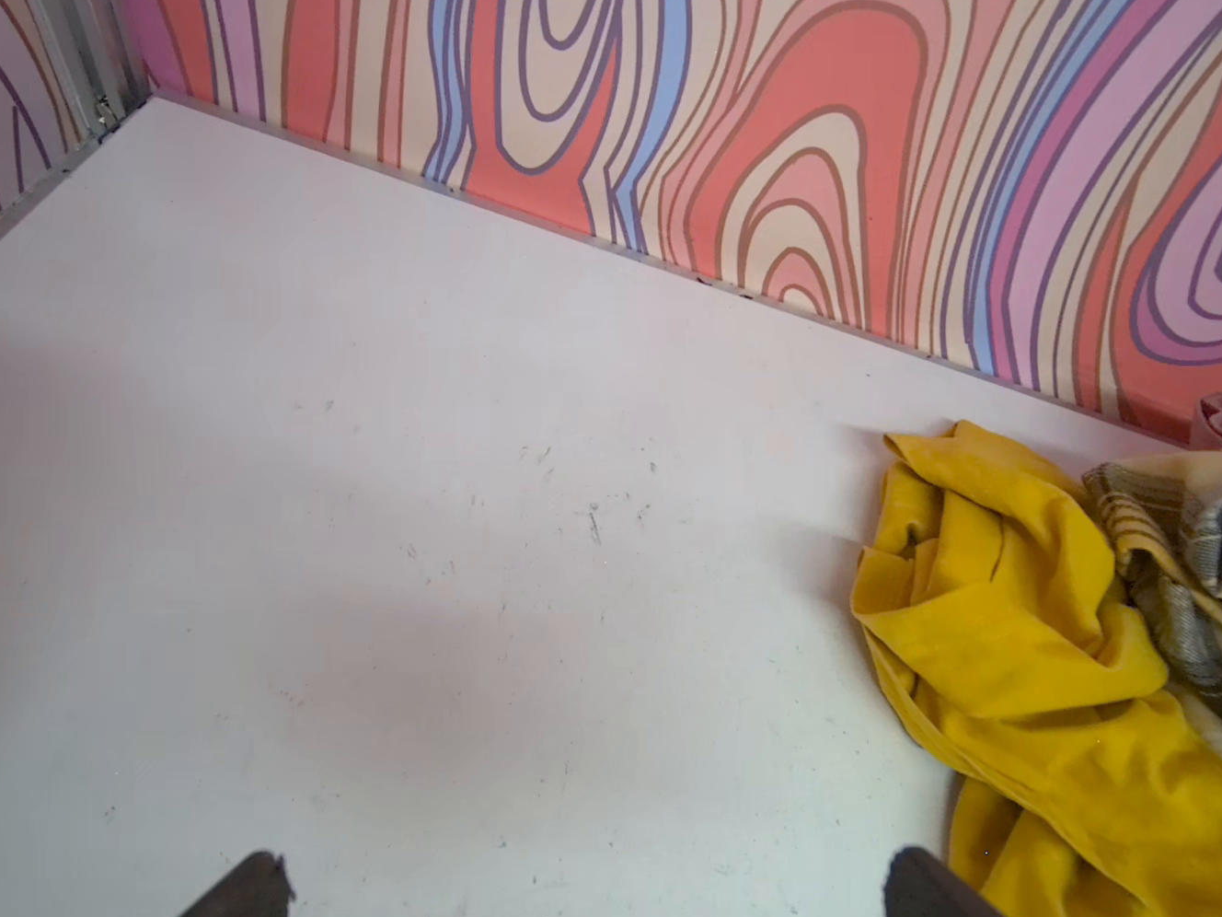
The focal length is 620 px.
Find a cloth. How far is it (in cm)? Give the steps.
Position in the image: (1114, 836)
Edge pixels: (957, 802), (1166, 680)
Apparent span = √((1166 - 957)² + (802 - 680)²) = 242 px
Physical span ≈ 9.8 cm
Depth = focal length × physical span / apparent span = 620 × 9.8 / 242 = 25.1 cm
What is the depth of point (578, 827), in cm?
23.1
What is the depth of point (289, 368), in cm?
30.2
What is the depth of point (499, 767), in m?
0.23
